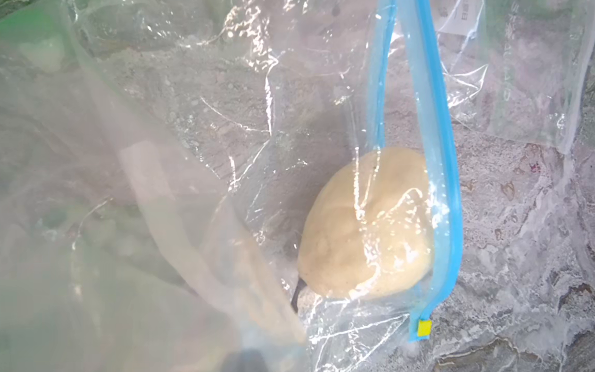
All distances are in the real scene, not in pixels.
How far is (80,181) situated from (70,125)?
0.029 m

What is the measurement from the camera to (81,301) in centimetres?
17.3

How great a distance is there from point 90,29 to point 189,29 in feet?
0.179

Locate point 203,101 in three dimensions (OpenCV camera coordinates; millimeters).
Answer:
(-57, -47, 199)

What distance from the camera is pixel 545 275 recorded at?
331mm

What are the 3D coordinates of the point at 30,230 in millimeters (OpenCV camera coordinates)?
(-138, 22, 162)

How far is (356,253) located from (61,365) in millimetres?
164

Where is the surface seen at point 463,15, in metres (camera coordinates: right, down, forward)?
(0.124, -0.123, 0.284)

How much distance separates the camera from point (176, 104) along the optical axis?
19.2 cm

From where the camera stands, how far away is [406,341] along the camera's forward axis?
27.0cm

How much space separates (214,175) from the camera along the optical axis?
202 mm

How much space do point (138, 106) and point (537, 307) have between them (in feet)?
1.138

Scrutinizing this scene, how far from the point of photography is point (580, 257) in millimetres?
350

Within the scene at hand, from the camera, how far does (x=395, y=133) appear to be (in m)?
0.259

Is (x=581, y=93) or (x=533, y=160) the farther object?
(x=581, y=93)

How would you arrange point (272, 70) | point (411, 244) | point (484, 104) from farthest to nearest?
point (484, 104)
point (272, 70)
point (411, 244)

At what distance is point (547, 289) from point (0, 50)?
42.4 centimetres

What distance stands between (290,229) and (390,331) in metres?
0.105

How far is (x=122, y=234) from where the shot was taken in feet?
0.594

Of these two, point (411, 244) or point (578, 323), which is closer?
point (411, 244)

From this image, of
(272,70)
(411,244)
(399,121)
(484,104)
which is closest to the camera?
(411,244)

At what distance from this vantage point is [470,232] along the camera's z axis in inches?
11.52

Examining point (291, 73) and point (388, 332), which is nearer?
point (291, 73)
